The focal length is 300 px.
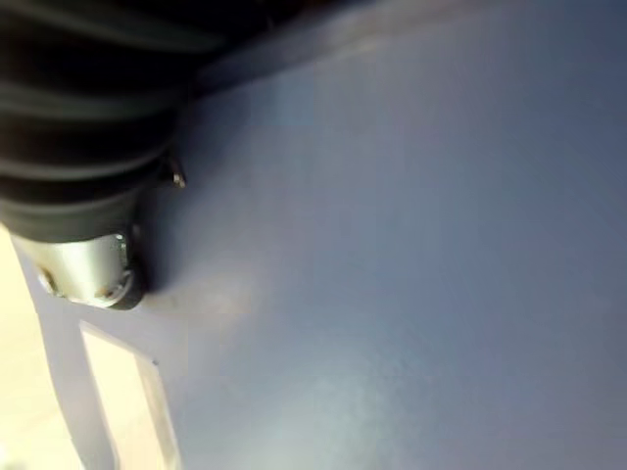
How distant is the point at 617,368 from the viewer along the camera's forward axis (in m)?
0.104

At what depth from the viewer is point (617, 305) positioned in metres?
0.098

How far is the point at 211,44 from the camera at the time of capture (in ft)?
0.364

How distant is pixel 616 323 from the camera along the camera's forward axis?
0.100 m

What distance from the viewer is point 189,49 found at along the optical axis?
111 mm
